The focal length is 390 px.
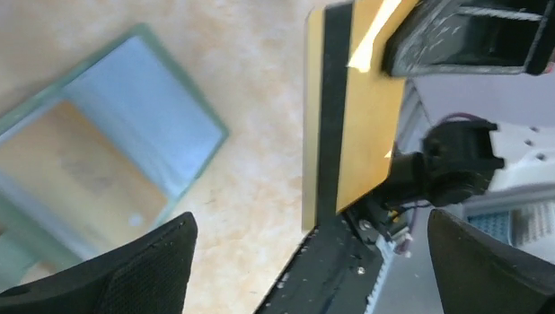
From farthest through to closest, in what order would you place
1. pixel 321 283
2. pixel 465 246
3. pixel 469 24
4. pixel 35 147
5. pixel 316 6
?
pixel 316 6 → pixel 321 283 → pixel 35 147 → pixel 469 24 → pixel 465 246

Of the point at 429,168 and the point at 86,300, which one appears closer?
the point at 86,300

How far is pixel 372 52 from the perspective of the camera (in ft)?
0.42

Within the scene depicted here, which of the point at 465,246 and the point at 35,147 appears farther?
the point at 35,147

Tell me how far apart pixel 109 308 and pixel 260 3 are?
0.38 metres

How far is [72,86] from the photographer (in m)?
0.24

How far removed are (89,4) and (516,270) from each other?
284 mm

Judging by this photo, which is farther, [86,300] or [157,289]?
[157,289]

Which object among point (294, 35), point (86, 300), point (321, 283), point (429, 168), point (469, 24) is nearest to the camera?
point (86, 300)

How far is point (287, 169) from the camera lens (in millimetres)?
381

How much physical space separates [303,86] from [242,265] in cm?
21.7

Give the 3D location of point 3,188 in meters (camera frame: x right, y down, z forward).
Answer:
(-0.130, 0.015, 0.196)

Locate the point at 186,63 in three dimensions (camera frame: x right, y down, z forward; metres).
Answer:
(-0.071, -0.074, 0.316)

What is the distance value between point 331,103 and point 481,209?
2.555ft

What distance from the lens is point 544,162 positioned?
1.230ft

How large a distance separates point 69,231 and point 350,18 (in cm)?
18.1

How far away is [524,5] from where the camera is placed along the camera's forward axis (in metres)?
0.15

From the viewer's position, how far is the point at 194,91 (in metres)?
0.31

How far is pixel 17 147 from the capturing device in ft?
0.67

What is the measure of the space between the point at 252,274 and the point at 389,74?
0.748 feet

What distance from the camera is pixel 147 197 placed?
0.25m

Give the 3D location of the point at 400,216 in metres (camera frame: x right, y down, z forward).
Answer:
(0.166, 0.081, 0.509)

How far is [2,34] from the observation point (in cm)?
22.3
